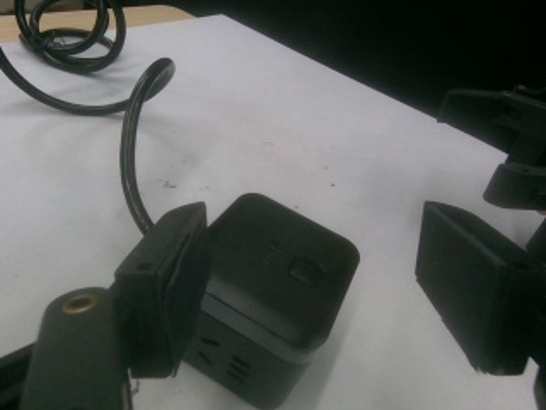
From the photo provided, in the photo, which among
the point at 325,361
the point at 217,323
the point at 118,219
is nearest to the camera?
the point at 217,323

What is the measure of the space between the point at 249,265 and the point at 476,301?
80 mm

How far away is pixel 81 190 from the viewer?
220 mm

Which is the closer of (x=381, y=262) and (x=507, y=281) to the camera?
(x=507, y=281)

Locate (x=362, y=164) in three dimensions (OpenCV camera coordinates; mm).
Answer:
(79, -35, 326)

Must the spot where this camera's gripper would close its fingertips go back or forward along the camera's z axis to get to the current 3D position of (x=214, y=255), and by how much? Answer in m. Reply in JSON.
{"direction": "forward", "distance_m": 0.023}

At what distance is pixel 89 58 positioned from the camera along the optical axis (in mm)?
319

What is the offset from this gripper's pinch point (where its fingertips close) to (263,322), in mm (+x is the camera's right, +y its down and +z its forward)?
(-14, 31, 10)

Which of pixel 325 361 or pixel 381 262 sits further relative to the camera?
pixel 381 262

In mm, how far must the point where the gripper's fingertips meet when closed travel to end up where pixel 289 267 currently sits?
32

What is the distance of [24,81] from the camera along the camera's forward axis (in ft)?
0.81

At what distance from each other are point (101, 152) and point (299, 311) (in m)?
0.19

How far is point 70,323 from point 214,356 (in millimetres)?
91

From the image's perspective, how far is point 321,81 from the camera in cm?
44.1

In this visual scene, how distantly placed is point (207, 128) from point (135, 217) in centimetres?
14.1

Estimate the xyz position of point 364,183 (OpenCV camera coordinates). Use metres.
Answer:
(0.075, -0.018, 0.304)

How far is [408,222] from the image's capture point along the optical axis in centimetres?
28.1

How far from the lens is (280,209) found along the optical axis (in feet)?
0.54

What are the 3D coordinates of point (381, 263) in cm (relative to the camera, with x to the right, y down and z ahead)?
(7.1, 3.8, 24.0)

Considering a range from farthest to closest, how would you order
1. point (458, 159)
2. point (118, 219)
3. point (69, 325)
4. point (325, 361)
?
point (458, 159) → point (118, 219) → point (325, 361) → point (69, 325)

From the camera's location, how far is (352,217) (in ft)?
0.88

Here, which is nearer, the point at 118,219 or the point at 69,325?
the point at 69,325

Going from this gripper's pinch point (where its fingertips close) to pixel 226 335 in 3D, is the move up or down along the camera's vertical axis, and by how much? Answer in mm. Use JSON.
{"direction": "down", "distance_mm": 40}

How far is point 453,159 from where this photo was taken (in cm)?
38.0

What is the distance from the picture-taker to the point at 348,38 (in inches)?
23.64

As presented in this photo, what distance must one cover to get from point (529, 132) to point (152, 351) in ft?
0.86

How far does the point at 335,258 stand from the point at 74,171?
0.17 metres
